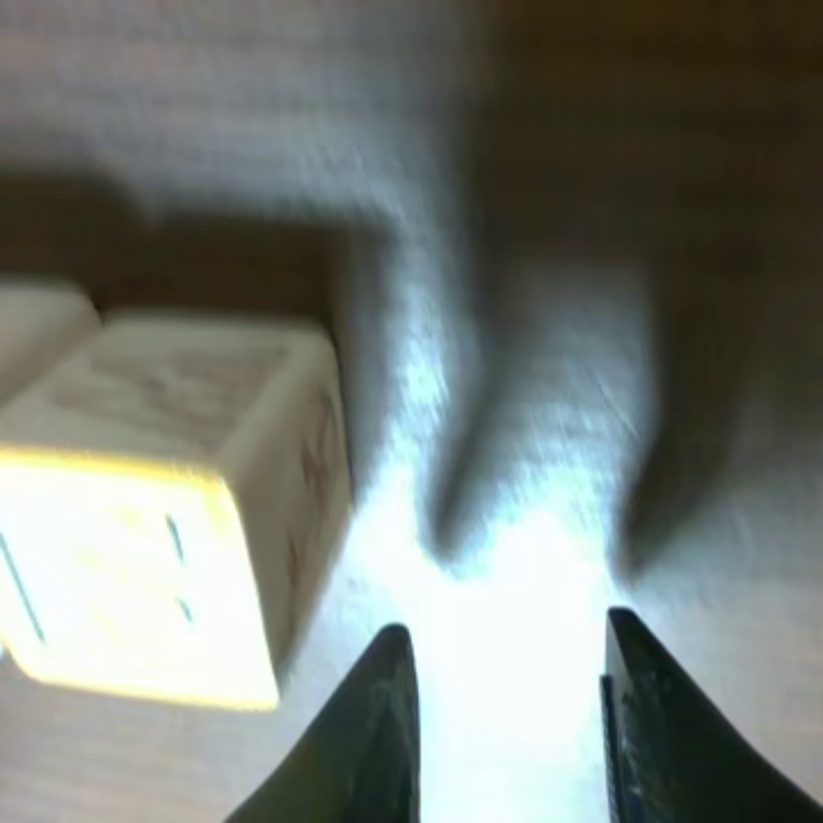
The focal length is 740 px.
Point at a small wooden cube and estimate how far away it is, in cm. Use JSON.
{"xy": [145, 492], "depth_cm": 6.3}
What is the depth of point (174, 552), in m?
0.066
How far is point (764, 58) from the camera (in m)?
0.068
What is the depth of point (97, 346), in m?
0.081
